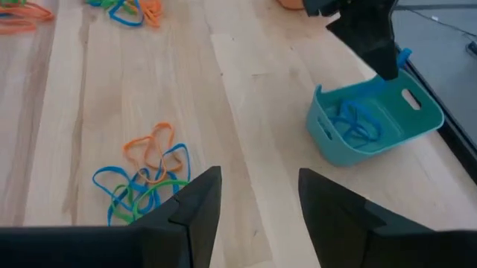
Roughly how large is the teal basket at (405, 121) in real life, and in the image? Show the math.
Real size: about 16.0 cm
Edge pixels: (311, 135), (423, 88)
Size in pixels = sqrt((423 - 311)^2 + (135 - 88)^2) = 121 px
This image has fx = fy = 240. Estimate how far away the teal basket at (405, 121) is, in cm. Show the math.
Distance = focal length * real size / size in pixels = 240 * 16.0 / 121 = 31.7 cm
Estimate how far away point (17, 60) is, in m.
0.33
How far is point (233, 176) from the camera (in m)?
0.28
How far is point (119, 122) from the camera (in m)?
0.30
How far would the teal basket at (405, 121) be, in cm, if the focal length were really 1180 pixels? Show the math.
Distance = focal length * real size / size in pixels = 1180 * 16.0 / 121 = 156.0 cm
